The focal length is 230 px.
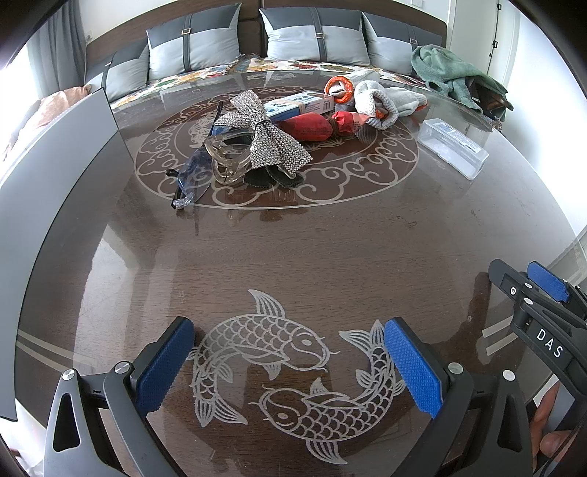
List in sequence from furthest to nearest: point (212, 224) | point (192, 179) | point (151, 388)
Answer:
point (192, 179)
point (212, 224)
point (151, 388)

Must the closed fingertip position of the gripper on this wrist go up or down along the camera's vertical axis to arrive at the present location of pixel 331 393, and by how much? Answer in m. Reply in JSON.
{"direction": "down", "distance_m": 0.033}

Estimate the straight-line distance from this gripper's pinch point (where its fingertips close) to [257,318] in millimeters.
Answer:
21

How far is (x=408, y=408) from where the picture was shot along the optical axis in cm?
8.6

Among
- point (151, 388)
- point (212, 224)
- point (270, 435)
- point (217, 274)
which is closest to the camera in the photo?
point (151, 388)

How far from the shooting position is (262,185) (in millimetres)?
172

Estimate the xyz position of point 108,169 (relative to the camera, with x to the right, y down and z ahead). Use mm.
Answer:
(-233, -111, 209)

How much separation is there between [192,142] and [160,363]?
23.2 cm

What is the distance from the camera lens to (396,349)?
0.306ft

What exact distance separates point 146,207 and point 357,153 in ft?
0.67

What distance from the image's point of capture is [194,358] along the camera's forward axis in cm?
10.4

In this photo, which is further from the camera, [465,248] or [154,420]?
[465,248]

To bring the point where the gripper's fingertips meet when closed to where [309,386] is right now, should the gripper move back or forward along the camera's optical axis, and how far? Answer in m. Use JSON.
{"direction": "back", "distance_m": 0.033}

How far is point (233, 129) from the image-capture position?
0.502 feet

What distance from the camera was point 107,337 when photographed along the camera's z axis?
0.10m

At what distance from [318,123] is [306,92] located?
0.12 meters

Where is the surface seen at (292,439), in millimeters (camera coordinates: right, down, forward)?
(3, 88, 82)

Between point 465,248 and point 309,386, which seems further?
point 465,248

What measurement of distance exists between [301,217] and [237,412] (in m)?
0.13

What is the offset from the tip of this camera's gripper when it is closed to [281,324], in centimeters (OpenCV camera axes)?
(-0.3, 0.1, -1.5)

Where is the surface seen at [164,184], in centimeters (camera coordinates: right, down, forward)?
(-11.4, -6.6, 18.0)

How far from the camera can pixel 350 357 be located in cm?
10.5

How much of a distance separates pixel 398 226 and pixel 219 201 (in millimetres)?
136

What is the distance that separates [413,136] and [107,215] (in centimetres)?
36.7

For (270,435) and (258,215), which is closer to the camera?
(270,435)

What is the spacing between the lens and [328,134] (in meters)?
0.20

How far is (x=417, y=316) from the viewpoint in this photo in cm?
11.4
